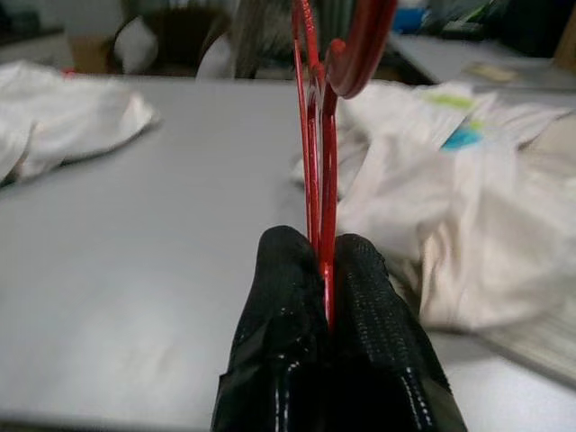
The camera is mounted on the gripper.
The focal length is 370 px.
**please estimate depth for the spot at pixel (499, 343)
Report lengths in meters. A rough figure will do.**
0.23

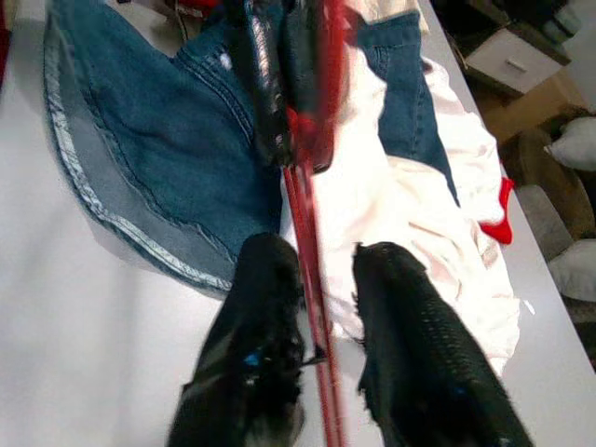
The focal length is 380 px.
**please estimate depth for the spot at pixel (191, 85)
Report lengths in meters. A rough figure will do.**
0.30

